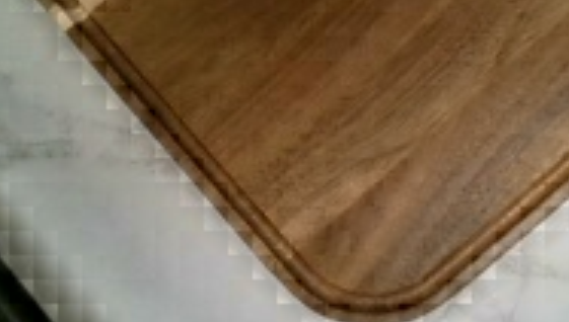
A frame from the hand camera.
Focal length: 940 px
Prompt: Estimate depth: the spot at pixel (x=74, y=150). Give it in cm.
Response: It's about 48.6 cm away.

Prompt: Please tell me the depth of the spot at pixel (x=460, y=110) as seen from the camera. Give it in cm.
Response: The depth is 44.3 cm.

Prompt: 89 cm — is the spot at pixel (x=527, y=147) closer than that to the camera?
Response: yes

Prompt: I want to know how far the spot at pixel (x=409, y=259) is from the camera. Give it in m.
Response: Somewhere near 0.446 m.

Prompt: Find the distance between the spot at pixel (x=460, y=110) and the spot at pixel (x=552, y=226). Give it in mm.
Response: Roughly 73 mm.

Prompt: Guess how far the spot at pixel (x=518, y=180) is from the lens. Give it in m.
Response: Around 0.439 m.

